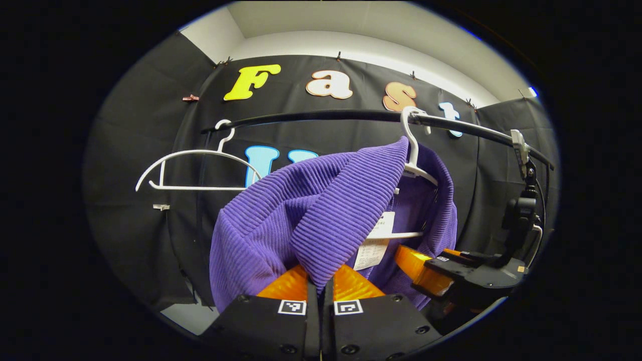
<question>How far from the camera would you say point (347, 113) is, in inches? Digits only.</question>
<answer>7.6</answer>
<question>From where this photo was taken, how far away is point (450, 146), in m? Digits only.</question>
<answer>0.629</answer>
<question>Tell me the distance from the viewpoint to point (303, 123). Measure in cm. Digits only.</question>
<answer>65.5</answer>
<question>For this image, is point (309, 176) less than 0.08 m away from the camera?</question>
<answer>Nope</answer>
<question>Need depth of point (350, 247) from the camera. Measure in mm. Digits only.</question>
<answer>95</answer>
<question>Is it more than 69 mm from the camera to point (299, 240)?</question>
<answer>Yep</answer>
